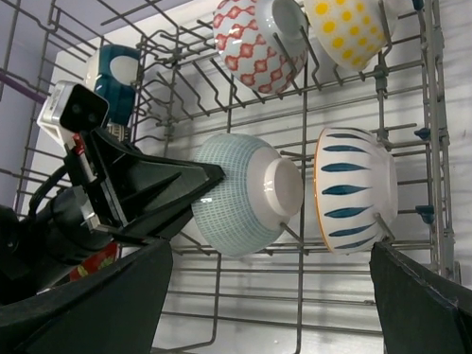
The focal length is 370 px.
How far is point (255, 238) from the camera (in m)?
0.303
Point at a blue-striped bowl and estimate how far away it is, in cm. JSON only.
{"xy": [355, 171], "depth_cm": 27.9}
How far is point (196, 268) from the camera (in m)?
0.497
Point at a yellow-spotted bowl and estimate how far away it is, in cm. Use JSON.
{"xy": [342, 6], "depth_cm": 31.6}
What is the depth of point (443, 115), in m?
0.331
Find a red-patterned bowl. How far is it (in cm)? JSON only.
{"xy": [248, 18], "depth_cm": 36.9}
